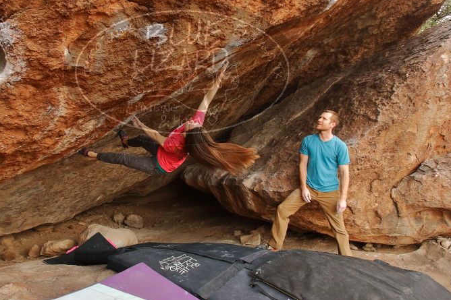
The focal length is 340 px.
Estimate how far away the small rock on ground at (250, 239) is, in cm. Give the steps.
Edges: (239, 240), (260, 239)
Actual size ≈ 28.0 cm
Size in the image = √((260 − 239)² + (240 − 239)²) = 21 px
Distance = focal length × actual size ÷ size in the image = 340 × 28.0 ÷ 21 = 453.3 cm
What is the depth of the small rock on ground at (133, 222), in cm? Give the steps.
Edges: (124, 221), (143, 221)
Actual size ≈ 32.5 cm
Size in the image = 143 − 124 = 19 px
Distance = focal length × actual size ÷ size in the image = 340 × 32.5 ÷ 19 = 581.6 cm
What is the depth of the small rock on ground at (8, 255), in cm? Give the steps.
Edges: (0, 255), (16, 255)
Actual size ≈ 21.4 cm
Size in the image = 16 − 0 = 16 px
Distance = focal length × actual size ÷ size in the image = 340 × 21.4 ÷ 16 = 454.7 cm
